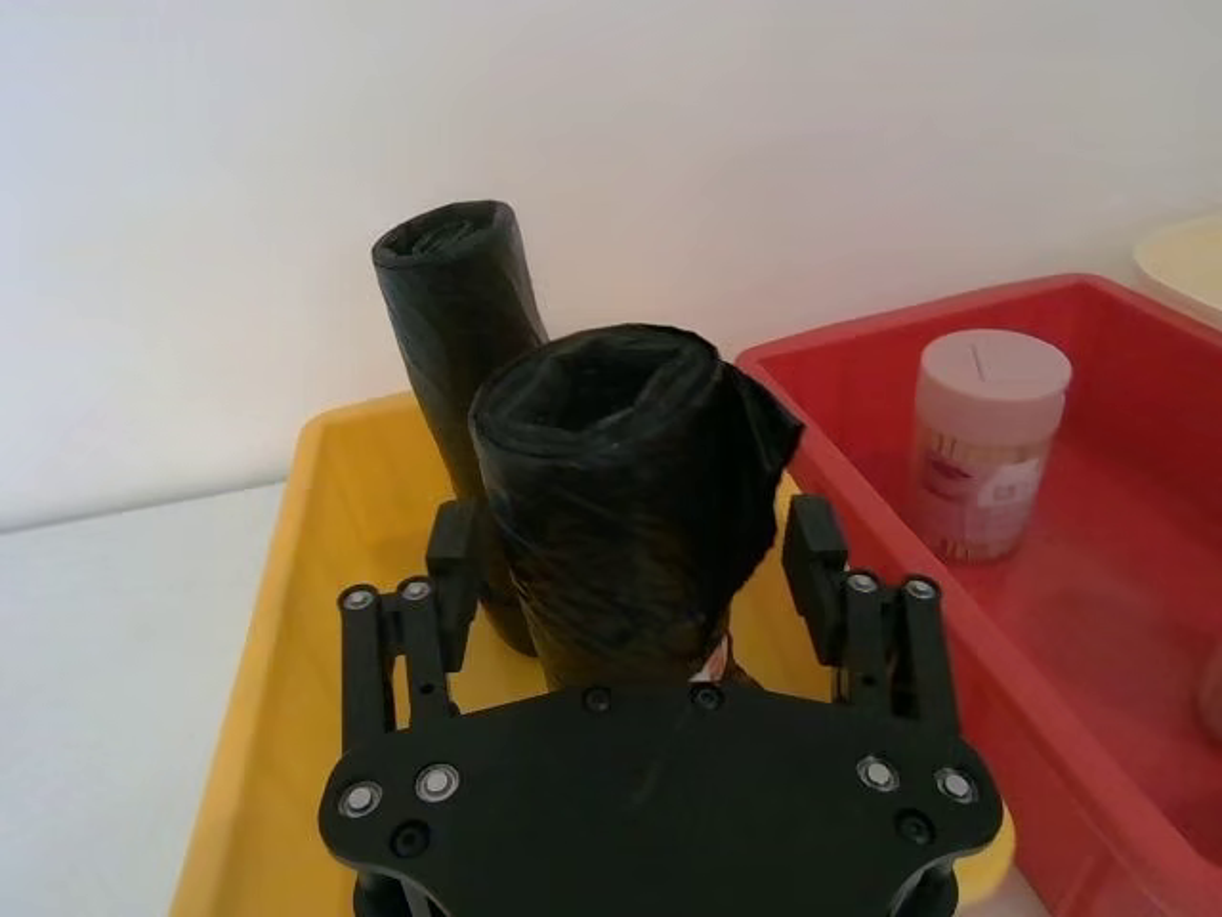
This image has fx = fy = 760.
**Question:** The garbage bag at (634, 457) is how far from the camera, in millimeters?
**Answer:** I'd estimate 117 mm.

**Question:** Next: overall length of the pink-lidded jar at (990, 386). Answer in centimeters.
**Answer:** It's 9.2 cm long.

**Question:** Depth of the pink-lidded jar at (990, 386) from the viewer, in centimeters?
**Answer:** I'd say 26.6 cm.

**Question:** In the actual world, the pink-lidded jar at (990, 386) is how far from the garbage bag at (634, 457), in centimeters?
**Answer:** 19.9 cm

